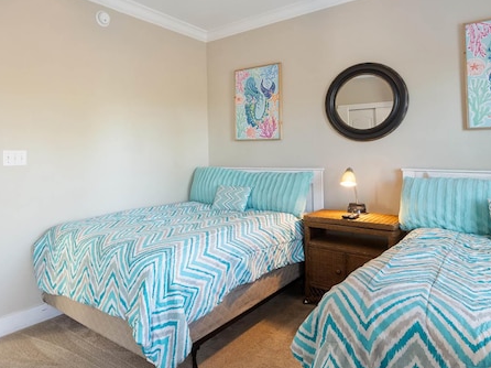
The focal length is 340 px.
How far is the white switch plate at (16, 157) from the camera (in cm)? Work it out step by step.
Edge pixels: (2, 158), (27, 158)
True size ≈ 17.9 cm
Size in the image = 27 − 2 = 25 px
Depth = focal length × true size ÷ size in the image = 340 × 17.9 ÷ 25 = 243.4 cm
